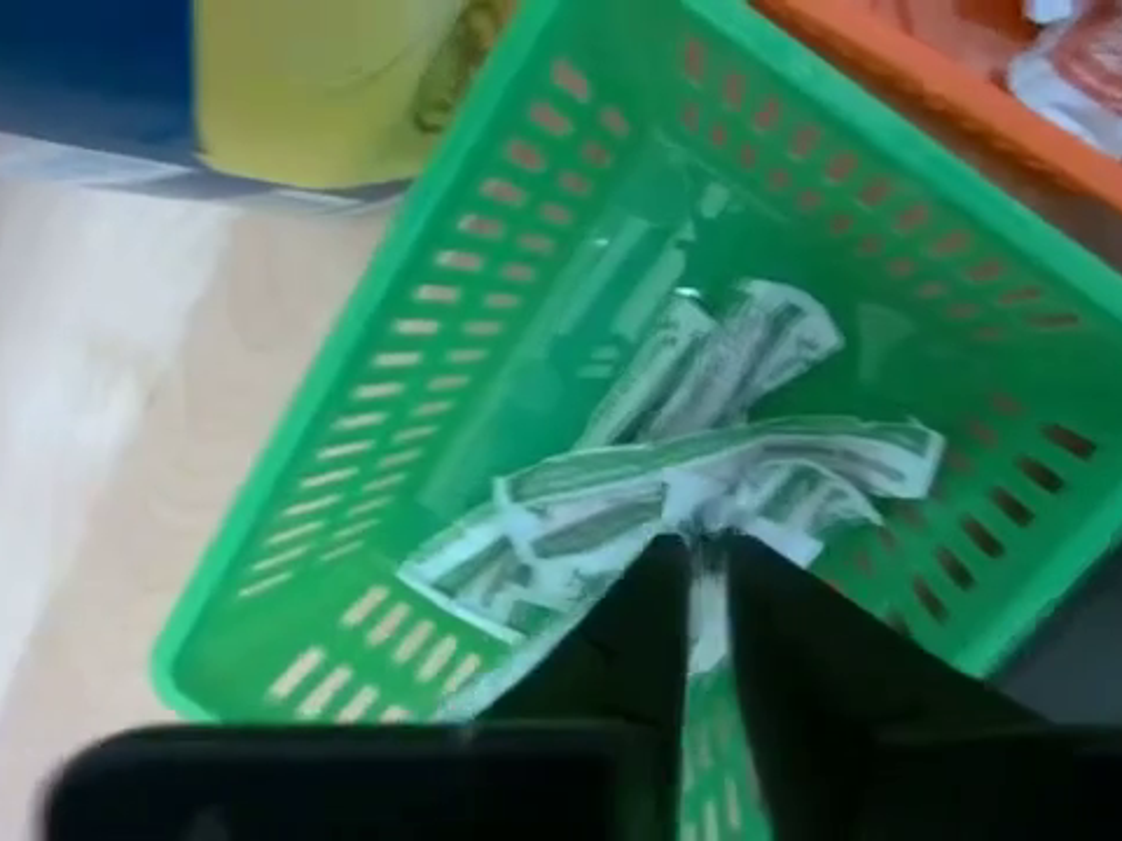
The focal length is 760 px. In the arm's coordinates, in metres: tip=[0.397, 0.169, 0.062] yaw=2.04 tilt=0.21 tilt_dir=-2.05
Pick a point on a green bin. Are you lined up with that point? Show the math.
Green bin: pixel (508, 279)
Where the gripper would land: (708, 488)
Gap right in the image ≈ -0.040 m
Gap up in the image ≈ 0.041 m
Image right, in the arm's axes = (cos(yaw), sin(yaw)) = (cos(2.04), sin(2.04)) = (-0.452, 0.892)
Image up, in the arm's axes = (-sin(yaw), cos(yaw)) = (-0.892, -0.452)
Move = gap right * image right + gap up * image up = -0.040 * (-0.452, 0.892) + 0.041 * (-0.892, -0.452) = (-0.018, -0.054) m
New position = tip + move = (0.397, 0.169) + (-0.018, -0.054) = (0.379, 0.115) m
Length of the move = sqrt((-0.018)^2 + (-0.054)^2) = 0.057 m
Lined up (within 0.02 m)? 0.057 >= 0.02, so no
